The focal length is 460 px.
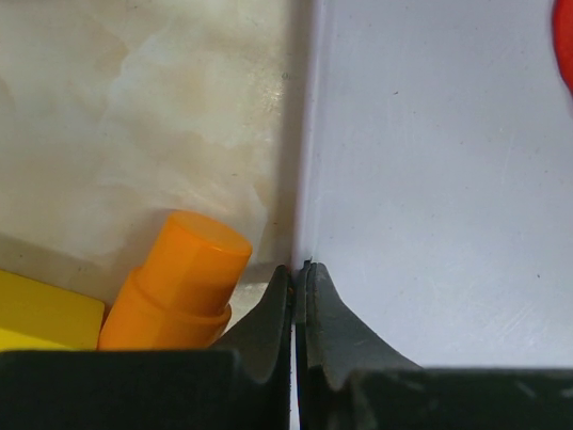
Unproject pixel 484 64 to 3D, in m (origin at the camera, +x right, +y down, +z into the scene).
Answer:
(0.062, -0.047, 0.141)

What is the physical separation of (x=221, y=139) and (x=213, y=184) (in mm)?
14

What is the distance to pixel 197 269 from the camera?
0.396ft

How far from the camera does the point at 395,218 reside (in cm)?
15.5

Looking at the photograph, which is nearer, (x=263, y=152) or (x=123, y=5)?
(x=123, y=5)

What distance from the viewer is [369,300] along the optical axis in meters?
0.17

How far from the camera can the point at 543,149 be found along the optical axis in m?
0.16

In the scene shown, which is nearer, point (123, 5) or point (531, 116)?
point (123, 5)

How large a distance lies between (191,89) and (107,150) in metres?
0.03

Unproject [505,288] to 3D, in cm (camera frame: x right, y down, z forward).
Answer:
(8.6, 2.9, 17.8)

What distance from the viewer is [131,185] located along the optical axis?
134 mm

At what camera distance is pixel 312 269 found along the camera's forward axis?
0.14m

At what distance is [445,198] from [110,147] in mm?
108

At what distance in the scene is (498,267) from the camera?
0.568 feet

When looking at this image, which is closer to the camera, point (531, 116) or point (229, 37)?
point (229, 37)

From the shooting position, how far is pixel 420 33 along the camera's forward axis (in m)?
0.13

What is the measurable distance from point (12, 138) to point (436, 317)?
152 millimetres

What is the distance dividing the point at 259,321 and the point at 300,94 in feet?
0.22

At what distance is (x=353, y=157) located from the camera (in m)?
0.14

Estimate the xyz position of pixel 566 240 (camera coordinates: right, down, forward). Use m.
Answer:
(0.109, 0.010, 0.175)

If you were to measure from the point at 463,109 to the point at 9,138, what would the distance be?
13.2 cm
